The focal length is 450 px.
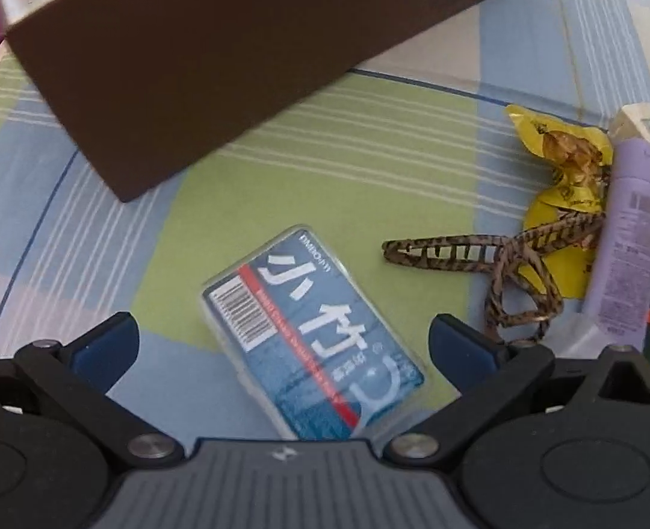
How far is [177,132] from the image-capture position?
19.1 cm

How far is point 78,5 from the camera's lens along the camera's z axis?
10.8 centimetres

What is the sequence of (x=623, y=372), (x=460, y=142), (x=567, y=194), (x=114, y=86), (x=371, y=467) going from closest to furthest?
(x=371, y=467), (x=623, y=372), (x=114, y=86), (x=567, y=194), (x=460, y=142)

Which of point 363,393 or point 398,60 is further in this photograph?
point 398,60

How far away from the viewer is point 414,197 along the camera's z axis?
0.215m

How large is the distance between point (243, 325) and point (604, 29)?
337mm

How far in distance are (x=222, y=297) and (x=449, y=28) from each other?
225 mm

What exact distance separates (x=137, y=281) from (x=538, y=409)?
172 mm

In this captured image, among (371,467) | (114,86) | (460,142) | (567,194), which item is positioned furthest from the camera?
(460,142)

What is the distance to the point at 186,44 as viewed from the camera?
5.98 inches

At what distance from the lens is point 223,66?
0.175m

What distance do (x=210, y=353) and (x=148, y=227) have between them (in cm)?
7.0

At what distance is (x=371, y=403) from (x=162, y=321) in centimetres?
9.8

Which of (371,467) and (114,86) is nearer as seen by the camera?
(371,467)

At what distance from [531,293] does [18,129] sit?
30.5 cm

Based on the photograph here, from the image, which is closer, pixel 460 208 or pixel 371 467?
pixel 371 467

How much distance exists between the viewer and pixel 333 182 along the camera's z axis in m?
0.217

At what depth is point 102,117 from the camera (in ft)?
0.505

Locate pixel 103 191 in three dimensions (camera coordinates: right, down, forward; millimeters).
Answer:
(-114, -36, 211)

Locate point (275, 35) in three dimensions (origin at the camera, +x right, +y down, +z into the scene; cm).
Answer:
(-2.1, -10.0, 17.8)

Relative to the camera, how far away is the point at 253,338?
0.157 meters

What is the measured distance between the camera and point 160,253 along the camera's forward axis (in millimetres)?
201

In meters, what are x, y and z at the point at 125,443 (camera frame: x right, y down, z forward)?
(-0.030, 0.029, 0.062)
